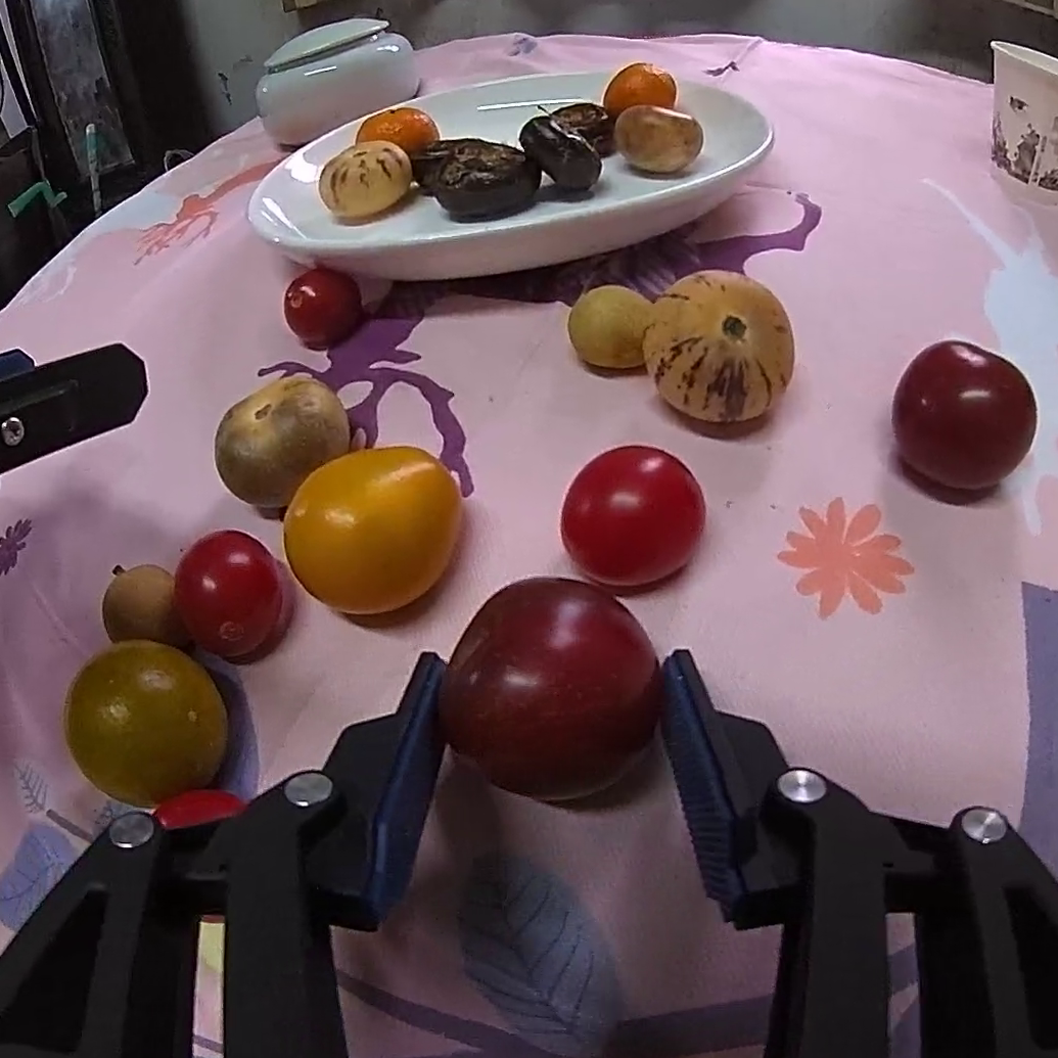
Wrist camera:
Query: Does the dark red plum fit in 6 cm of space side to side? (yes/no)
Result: Yes.
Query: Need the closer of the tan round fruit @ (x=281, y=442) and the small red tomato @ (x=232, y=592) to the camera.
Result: The small red tomato.
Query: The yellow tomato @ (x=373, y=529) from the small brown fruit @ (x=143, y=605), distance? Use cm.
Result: Approx. 7.0 cm.
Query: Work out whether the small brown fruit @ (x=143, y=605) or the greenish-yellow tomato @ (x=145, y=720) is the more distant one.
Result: The small brown fruit.
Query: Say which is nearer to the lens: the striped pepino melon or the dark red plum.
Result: The dark red plum.
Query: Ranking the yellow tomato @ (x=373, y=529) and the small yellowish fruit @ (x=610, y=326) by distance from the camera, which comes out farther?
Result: The small yellowish fruit.
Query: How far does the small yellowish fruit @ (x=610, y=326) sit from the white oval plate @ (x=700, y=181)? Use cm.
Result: Approx. 7.2 cm.
